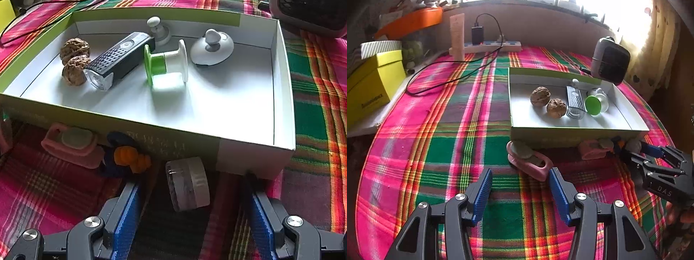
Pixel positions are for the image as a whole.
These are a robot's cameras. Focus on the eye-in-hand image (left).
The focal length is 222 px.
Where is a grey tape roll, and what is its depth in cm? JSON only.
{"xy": [189, 184], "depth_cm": 10.1}
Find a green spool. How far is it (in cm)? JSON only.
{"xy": [160, 62], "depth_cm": 15.9}
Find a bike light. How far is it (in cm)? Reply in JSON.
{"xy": [117, 60], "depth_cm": 16.5}
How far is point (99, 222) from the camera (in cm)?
7.7
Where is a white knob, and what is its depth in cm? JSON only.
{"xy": [212, 48], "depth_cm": 17.6}
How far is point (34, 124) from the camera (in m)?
0.150
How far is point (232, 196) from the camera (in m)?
0.122
